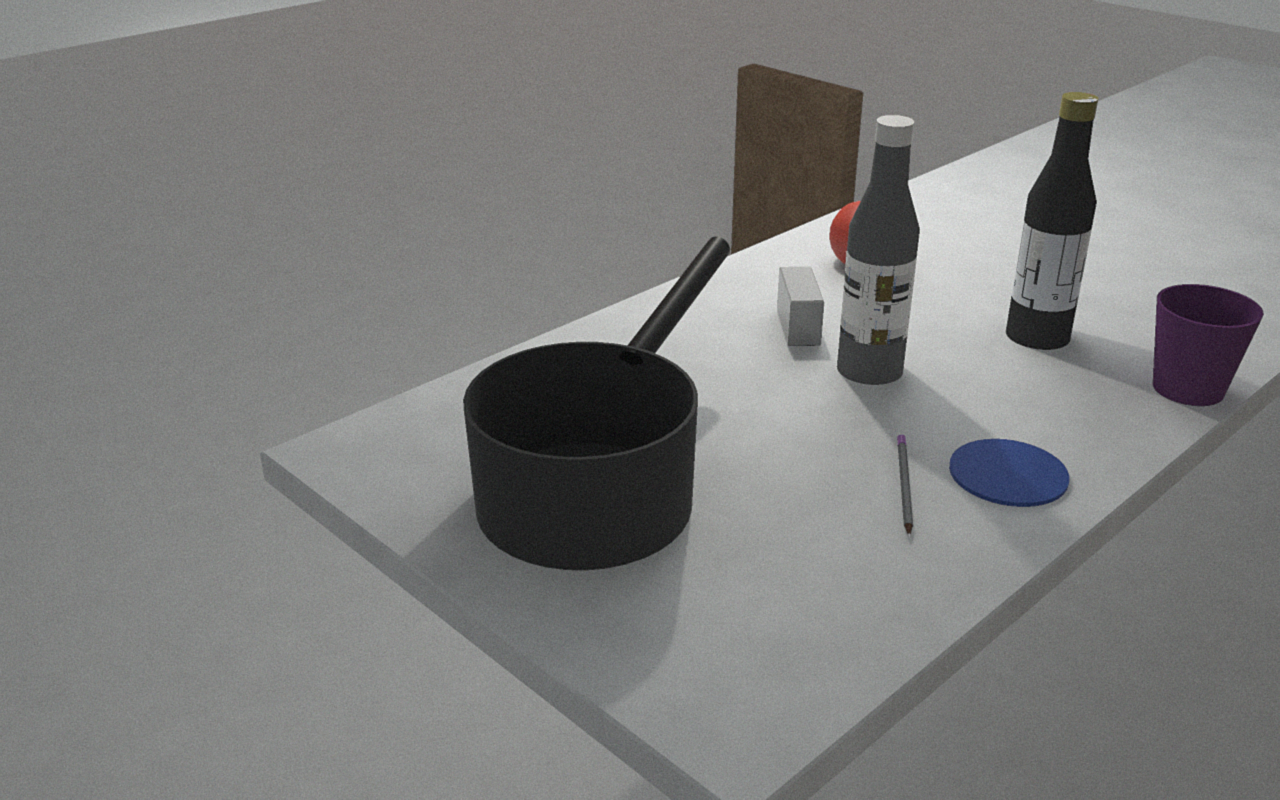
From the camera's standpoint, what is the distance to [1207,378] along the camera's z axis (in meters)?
1.052

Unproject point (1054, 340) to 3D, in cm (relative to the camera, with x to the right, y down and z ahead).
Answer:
(38.6, -5.5, 115.7)

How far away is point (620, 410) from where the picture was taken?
0.994 m

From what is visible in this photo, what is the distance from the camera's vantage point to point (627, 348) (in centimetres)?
96.5

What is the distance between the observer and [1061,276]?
1123 millimetres

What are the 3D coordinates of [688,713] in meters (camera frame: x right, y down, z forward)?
(0.030, 0.191, 0.756)

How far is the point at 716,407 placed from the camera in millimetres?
1071

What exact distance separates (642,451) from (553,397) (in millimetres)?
170

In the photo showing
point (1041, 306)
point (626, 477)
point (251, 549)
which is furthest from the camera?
point (251, 549)

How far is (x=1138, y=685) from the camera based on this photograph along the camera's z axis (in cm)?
173.3

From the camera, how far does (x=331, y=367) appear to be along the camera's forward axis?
2.538 m

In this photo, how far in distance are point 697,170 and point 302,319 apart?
1310mm

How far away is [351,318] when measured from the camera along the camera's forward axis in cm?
273.1

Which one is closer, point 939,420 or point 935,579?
point 935,579

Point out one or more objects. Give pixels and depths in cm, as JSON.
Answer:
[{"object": "cup", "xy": [1198, 348], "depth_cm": 103.7}, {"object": "bottle", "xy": [1056, 234], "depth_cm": 110.5}]

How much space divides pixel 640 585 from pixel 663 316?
23.7 cm

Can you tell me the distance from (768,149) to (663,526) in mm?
2008

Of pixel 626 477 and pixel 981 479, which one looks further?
pixel 981 479
